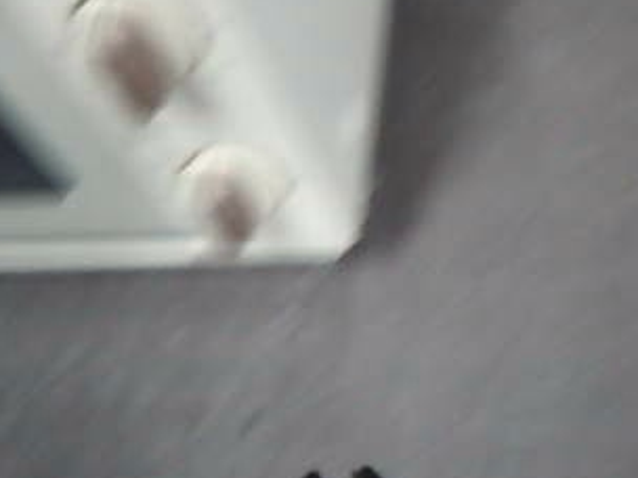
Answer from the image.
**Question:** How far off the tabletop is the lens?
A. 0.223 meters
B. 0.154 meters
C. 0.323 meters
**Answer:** C

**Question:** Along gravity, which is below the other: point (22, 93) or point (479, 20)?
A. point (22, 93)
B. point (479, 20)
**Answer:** B

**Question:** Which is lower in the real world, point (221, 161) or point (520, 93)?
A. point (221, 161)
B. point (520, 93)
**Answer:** B

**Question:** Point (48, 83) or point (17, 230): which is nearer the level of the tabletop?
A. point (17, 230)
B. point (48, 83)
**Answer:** A

